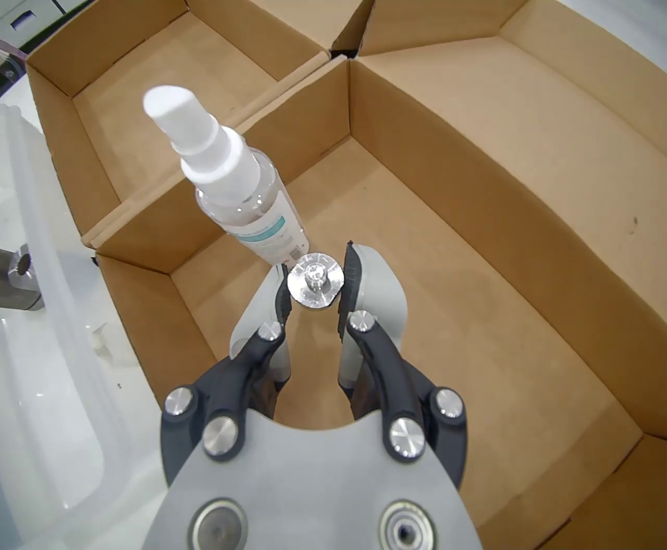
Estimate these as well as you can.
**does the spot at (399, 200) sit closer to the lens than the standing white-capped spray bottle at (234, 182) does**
nope

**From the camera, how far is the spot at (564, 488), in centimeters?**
In this image, the depth of the spot at (564, 488) is roughly 13.3 cm.

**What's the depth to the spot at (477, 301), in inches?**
The camera sees the spot at (477, 301) at a depth of 6.7 in.

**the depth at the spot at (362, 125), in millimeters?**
Seen from the camera, the spot at (362, 125) lies at a depth of 197 mm.

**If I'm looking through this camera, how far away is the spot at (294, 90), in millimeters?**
The camera sees the spot at (294, 90) at a depth of 158 mm.

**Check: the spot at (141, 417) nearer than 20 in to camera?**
yep

